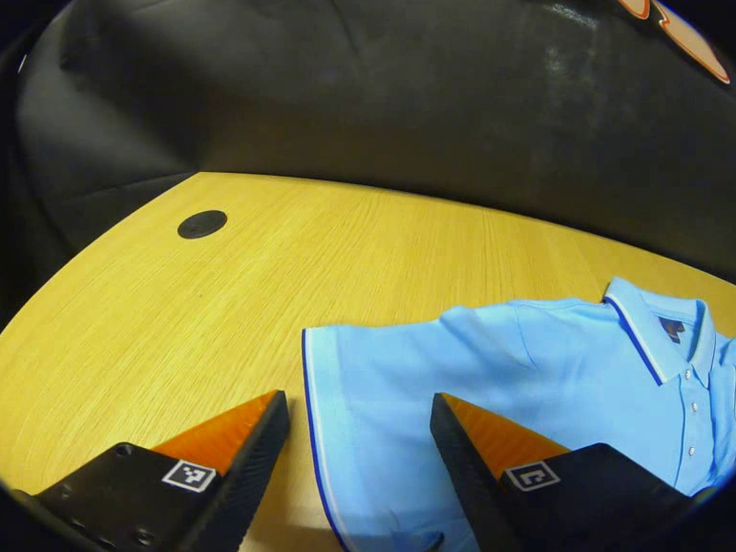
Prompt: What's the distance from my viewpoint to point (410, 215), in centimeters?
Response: 27.7 cm

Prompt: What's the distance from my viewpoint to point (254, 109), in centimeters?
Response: 27.3 cm

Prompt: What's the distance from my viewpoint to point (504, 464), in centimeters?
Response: 7.7 cm

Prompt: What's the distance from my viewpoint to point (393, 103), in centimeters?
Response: 24.2 cm

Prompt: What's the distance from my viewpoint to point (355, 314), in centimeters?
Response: 18.3 cm

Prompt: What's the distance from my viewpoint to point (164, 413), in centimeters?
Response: 12.1 cm

